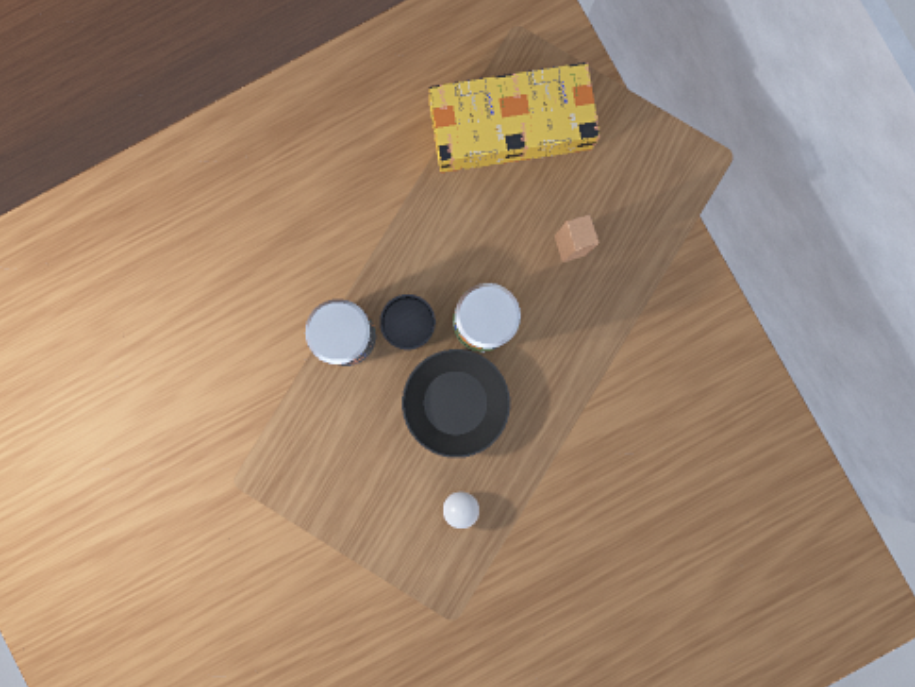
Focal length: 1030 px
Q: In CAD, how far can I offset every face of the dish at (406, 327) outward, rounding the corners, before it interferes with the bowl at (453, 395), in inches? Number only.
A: 0.7
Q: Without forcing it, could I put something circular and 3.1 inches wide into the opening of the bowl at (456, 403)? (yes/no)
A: Yes
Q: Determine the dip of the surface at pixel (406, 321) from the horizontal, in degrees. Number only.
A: 0
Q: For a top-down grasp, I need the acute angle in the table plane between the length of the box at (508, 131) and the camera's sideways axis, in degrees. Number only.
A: 9
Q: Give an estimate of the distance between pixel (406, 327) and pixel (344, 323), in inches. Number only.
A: 5.3
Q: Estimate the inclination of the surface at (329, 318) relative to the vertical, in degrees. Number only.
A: 89
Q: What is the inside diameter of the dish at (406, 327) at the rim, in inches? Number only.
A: 2.2
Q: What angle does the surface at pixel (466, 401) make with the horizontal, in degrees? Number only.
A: 0
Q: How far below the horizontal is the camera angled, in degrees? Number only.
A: 87
